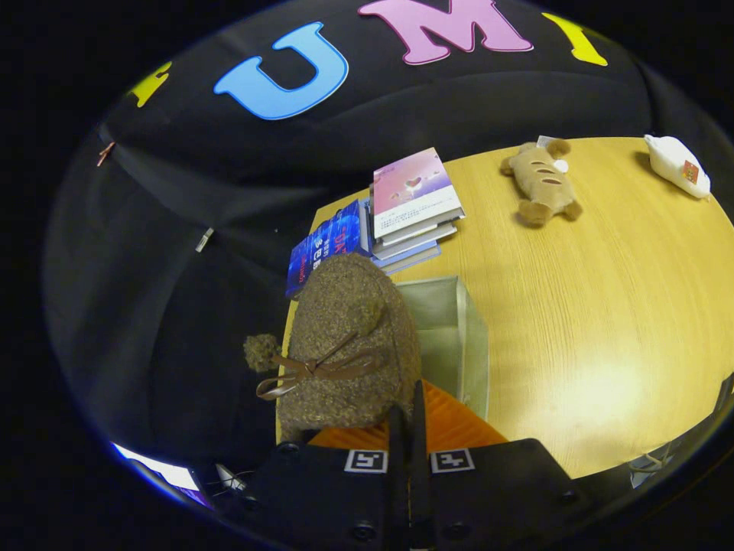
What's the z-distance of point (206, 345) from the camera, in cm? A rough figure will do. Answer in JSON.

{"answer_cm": 73}

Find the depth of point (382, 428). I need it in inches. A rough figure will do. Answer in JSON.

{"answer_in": 4}

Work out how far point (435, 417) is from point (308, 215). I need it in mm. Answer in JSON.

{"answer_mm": 923}

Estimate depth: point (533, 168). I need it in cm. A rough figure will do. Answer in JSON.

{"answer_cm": 35}

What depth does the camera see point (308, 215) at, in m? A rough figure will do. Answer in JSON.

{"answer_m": 0.92}

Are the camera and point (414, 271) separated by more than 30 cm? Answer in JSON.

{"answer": true}

